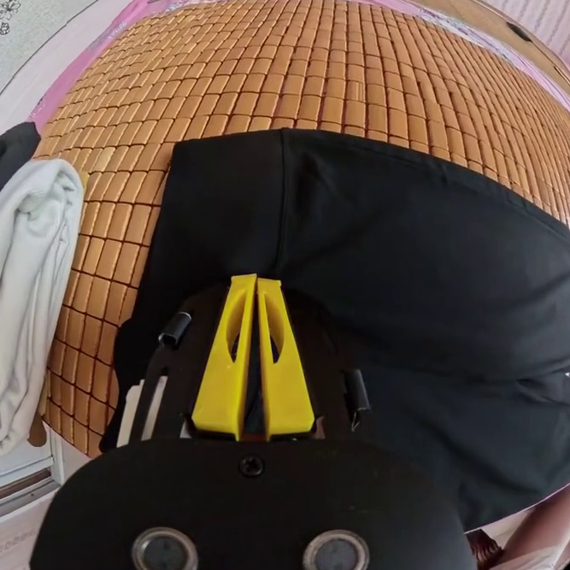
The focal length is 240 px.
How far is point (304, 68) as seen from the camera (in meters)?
0.24

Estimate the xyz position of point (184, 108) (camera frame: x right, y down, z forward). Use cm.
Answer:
(-12.5, -22.7, 23.8)

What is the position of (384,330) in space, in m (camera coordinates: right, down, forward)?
(0.080, 0.036, 0.183)

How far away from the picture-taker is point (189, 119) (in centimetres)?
23.3

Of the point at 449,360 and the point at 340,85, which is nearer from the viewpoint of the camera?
the point at 449,360

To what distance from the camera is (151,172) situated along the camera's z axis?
0.726 ft

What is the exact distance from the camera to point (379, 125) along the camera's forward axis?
223 mm

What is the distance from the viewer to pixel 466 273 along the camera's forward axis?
18.6 centimetres

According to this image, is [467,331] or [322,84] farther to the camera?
[322,84]

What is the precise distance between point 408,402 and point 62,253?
0.34m

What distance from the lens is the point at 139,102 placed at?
0.24 m

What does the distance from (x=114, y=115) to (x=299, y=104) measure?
0.27m

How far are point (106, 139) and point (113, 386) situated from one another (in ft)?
1.05

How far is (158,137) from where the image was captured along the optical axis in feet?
0.76

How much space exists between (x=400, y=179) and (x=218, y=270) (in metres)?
0.19

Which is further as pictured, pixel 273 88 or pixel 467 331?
pixel 273 88

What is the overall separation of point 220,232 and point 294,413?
0.555 feet

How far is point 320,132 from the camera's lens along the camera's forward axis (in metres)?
0.21

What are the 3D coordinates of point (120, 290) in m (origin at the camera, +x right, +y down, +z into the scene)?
(-0.162, 0.007, 0.202)

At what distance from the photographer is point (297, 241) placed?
0.640 ft

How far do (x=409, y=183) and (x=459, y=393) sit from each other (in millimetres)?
196
